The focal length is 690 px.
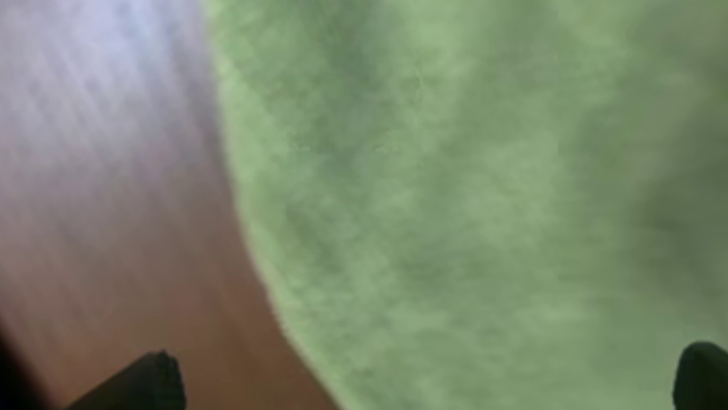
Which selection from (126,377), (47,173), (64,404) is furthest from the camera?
(64,404)

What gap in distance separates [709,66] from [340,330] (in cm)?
15.0

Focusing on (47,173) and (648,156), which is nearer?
(648,156)

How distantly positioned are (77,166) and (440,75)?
0.423 ft

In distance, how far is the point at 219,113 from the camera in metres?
0.226

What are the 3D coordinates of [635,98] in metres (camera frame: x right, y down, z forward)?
(0.082, -0.032, 0.200)

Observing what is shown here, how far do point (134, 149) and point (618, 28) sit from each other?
0.160 metres

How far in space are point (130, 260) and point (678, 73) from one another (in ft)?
0.636

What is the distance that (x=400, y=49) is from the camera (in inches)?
8.15

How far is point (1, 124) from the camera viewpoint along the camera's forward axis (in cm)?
24.2

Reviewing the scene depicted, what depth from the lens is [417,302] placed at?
0.786ft

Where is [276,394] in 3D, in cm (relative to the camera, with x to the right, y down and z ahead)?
(-3.2, 7.0, 26.5)

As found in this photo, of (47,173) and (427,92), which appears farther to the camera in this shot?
(47,173)

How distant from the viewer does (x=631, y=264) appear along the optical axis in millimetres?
221

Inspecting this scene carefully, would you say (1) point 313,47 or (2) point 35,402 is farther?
(2) point 35,402

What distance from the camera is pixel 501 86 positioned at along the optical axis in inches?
8.10

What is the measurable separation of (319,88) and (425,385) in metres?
0.113

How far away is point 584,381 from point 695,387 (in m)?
0.165

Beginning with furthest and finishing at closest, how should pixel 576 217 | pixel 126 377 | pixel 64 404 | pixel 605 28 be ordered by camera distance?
pixel 64 404 → pixel 576 217 → pixel 605 28 → pixel 126 377

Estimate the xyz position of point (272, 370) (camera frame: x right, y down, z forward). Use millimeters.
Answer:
(-33, 60, 261)

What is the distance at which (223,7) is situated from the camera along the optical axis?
0.212 m

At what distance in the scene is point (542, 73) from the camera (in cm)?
20.2

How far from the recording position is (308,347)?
254 mm
